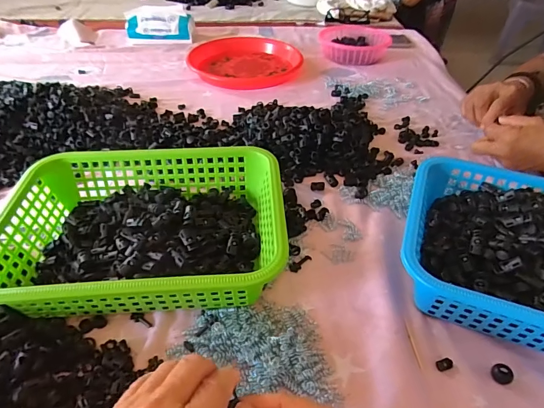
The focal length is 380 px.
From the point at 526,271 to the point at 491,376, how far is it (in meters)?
0.11

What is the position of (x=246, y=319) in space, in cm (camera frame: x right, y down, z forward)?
(-2.5, 11.6, 38.2)

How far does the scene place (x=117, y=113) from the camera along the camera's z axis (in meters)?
0.62

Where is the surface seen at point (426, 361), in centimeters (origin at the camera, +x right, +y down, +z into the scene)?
(14.8, 15.2, 36.7)

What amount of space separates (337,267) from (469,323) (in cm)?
14.5

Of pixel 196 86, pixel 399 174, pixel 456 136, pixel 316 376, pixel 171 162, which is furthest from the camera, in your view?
pixel 196 86

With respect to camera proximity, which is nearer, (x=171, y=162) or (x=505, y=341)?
(x=505, y=341)

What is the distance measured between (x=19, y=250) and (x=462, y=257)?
47.2cm

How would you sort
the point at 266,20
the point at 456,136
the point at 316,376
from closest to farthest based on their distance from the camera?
the point at 316,376 < the point at 456,136 < the point at 266,20

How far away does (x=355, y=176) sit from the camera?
570 mm

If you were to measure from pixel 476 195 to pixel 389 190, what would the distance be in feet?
0.38

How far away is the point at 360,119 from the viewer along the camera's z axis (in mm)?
671

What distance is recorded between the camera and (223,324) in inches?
14.76

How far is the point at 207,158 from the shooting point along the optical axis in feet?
1.61

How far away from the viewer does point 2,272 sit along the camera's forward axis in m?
0.38

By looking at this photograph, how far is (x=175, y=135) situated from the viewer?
605mm

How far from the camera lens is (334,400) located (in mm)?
334

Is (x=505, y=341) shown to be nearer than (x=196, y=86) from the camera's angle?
Yes

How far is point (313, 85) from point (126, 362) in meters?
0.66

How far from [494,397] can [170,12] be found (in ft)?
3.29

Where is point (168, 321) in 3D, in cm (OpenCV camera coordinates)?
(-10.6, 12.1, 39.2)

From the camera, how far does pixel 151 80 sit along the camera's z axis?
81.7 cm

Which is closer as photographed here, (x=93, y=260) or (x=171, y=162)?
(x=93, y=260)
